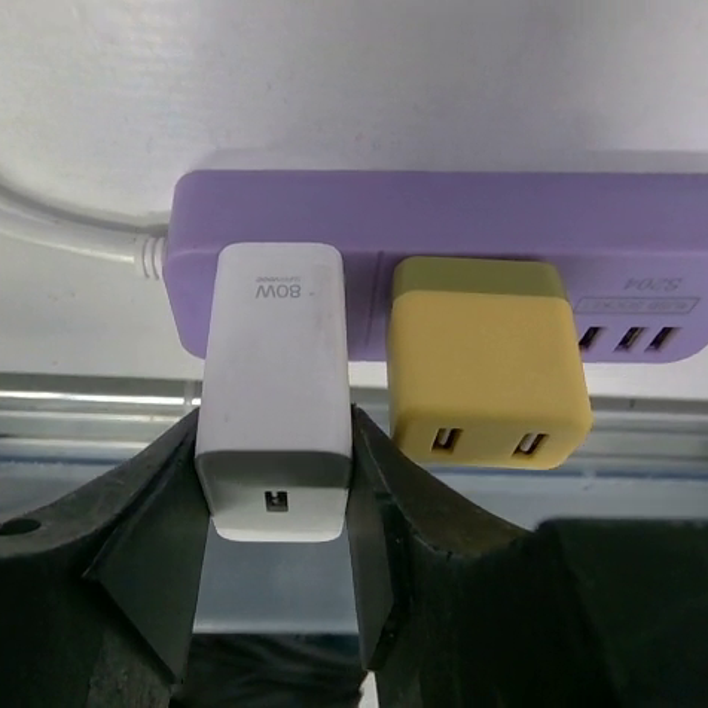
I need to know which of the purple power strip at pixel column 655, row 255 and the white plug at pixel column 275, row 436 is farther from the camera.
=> purple power strip
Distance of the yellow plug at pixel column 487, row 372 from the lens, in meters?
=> 0.13
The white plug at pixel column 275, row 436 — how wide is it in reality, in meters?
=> 0.03
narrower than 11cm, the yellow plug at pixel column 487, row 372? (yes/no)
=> Yes
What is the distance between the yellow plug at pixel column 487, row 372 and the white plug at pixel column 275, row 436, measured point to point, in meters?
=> 0.05
